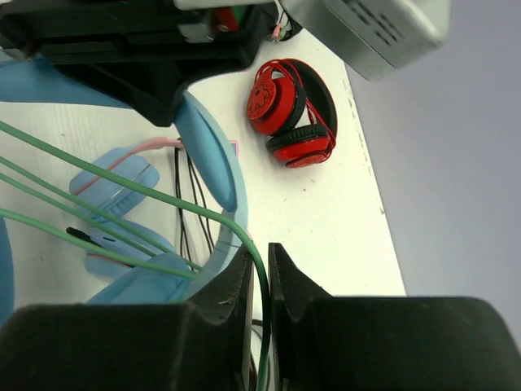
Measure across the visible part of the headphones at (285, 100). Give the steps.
Real size: about 17.0 cm
Endpoints: (262, 66), (325, 160)
Size in the image = sqrt((325 - 262)^2 + (160 - 66)^2) = 113 px
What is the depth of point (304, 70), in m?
0.531
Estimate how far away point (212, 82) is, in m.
0.460
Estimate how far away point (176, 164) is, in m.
0.401
